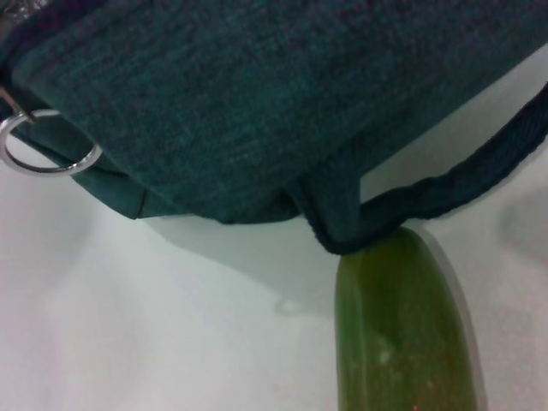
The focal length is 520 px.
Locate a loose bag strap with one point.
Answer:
[444, 193]

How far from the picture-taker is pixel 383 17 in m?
0.10

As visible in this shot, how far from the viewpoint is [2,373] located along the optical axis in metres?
0.22
